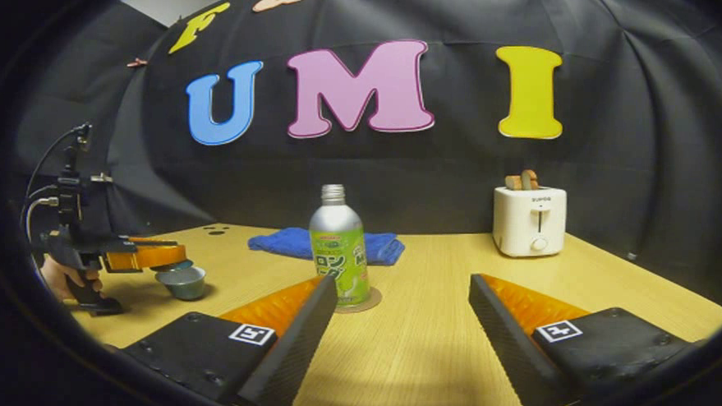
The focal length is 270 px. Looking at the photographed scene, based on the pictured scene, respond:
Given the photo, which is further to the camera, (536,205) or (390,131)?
(390,131)

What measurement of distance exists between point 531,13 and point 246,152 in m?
0.912

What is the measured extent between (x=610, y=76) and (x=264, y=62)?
3.126 feet

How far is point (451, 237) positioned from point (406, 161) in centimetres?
24.1

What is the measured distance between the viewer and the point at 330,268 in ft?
1.016

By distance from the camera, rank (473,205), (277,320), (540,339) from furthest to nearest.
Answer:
1. (473,205)
2. (277,320)
3. (540,339)

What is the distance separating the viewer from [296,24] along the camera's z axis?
58.2cm

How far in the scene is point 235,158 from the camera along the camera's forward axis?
0.706 metres

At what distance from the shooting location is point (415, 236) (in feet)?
2.158

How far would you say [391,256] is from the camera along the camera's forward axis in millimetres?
505

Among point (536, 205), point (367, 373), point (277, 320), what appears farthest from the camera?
point (536, 205)

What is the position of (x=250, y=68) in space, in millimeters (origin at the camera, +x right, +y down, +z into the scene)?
(-335, -419, 609)

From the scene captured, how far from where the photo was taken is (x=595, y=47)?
347 millimetres

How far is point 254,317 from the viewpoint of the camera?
0.100 m

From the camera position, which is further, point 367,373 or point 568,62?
point 568,62

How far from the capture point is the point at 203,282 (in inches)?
12.61

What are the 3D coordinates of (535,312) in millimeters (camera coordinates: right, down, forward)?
(73, 56, 85)

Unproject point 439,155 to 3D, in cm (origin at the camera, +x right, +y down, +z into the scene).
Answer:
(17.8, -12.3, 57.2)

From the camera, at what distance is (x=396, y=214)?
659mm

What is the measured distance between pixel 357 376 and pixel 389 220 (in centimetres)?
50.4

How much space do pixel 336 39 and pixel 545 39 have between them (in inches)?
21.70

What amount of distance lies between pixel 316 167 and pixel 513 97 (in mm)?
519

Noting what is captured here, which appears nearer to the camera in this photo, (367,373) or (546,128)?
(367,373)
